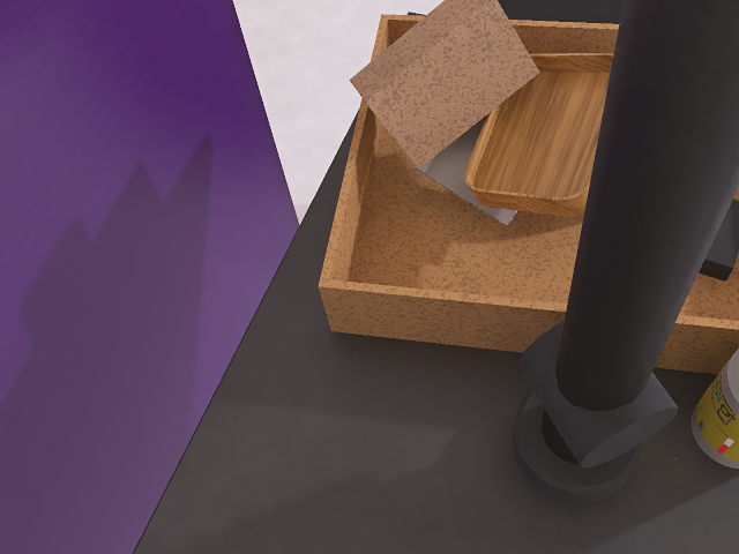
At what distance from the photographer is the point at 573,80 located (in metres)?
0.654

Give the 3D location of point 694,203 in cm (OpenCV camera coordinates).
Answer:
(11.2, -2.5, 26.6)

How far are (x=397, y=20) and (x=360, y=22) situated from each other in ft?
4.646

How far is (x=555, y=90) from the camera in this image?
2.156 feet

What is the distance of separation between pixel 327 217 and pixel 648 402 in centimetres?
35.4

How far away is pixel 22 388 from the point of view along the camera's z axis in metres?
0.767

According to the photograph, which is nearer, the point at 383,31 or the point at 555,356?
the point at 555,356

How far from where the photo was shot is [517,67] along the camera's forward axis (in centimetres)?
62.5

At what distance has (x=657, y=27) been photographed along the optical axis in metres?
0.212

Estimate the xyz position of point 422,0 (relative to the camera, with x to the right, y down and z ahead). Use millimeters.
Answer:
(142, -750, 2091)

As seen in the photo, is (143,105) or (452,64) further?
(143,105)

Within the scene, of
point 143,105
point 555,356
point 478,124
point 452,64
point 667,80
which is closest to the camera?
point 667,80

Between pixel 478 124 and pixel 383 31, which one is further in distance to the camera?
pixel 383 31

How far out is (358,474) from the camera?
582 mm

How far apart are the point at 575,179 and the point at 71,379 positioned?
57.2cm

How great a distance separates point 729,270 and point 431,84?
0.282 metres

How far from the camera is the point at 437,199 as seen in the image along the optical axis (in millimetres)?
703

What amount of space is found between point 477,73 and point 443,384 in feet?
0.822

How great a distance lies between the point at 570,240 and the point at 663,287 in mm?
355

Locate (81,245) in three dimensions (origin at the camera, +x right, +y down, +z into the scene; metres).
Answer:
(-0.296, -0.033, 0.794)

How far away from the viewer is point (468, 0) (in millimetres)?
605

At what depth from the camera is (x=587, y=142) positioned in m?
0.618

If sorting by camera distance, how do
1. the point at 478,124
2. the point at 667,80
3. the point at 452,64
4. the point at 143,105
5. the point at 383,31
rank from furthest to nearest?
the point at 143,105 > the point at 383,31 > the point at 478,124 > the point at 452,64 > the point at 667,80
